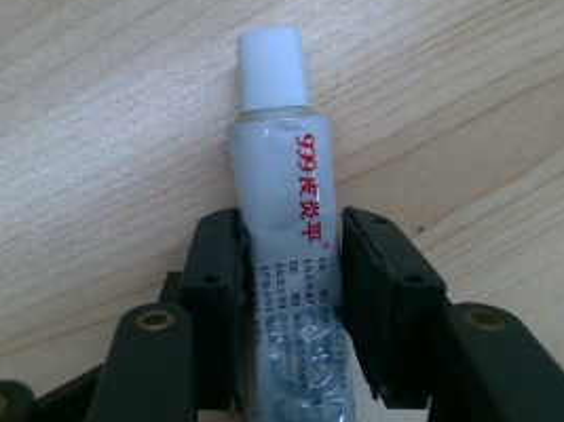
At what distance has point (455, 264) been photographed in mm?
121

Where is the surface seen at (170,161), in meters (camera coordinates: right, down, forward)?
(-0.027, -0.012, 0.108)

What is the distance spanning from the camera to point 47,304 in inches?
4.17

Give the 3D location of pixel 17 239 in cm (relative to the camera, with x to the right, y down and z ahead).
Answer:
(-6.3, 0.7, 10.4)

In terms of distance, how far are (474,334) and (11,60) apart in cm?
10.9

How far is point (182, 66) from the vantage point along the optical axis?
0.107 m

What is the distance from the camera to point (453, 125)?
0.118m

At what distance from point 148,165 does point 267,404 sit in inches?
2.34

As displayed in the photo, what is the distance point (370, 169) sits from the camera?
0.379 feet

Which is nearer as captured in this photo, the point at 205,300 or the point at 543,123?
the point at 205,300

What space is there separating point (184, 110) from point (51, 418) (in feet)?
0.233

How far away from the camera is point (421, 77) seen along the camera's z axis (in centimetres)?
11.6

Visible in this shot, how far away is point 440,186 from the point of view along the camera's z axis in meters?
0.119

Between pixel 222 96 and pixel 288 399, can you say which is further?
pixel 222 96

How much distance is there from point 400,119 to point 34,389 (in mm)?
112

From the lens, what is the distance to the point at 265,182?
0.083 meters

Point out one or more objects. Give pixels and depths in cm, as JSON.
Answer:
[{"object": "white-capped tube", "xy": [294, 285], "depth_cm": 8.5}]
